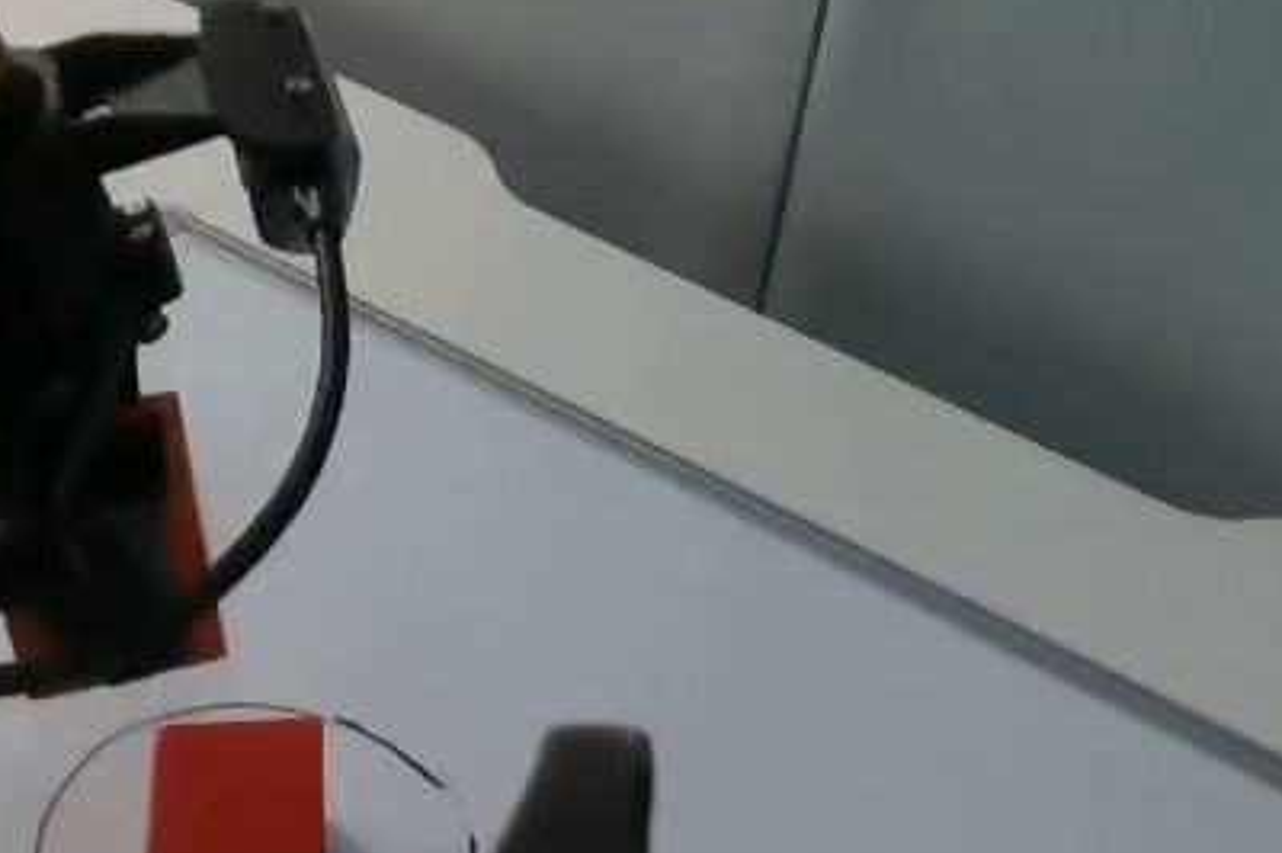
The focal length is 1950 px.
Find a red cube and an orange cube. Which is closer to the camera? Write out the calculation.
Red cube: pixel (235, 828), depth: about 55.6 cm
Orange cube: pixel (190, 501), depth: about 46.3 cm
Depths: 46.3 < 55.6
Answer: orange cube
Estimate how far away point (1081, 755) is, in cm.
69.0
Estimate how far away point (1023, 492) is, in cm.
80.2
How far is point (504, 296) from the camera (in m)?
0.855
